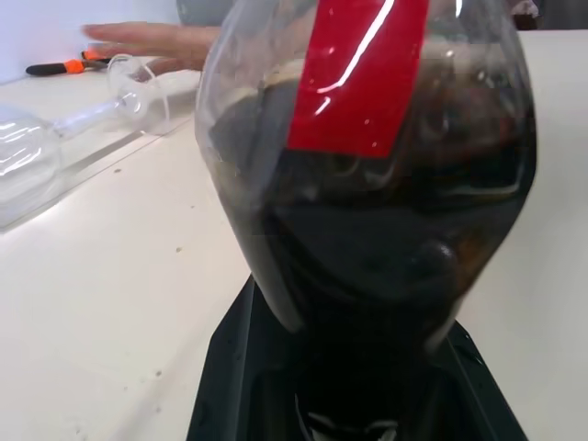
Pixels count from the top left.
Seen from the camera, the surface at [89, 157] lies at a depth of 0.298 metres.
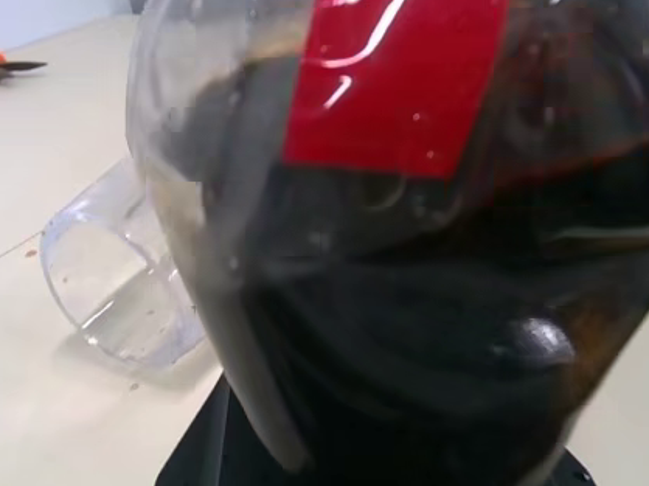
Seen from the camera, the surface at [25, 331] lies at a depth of 0.240 metres.
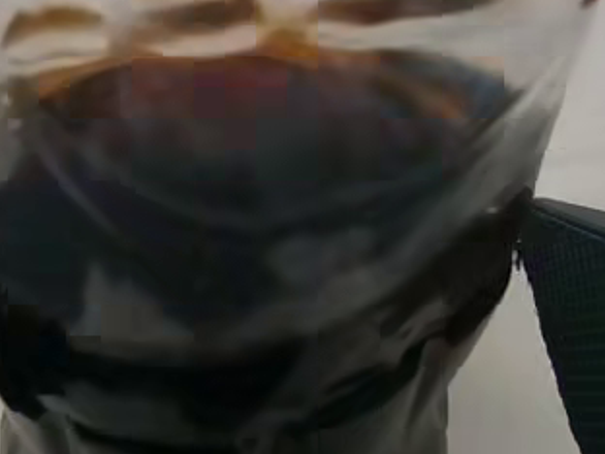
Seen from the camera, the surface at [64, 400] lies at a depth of 0.073 metres.
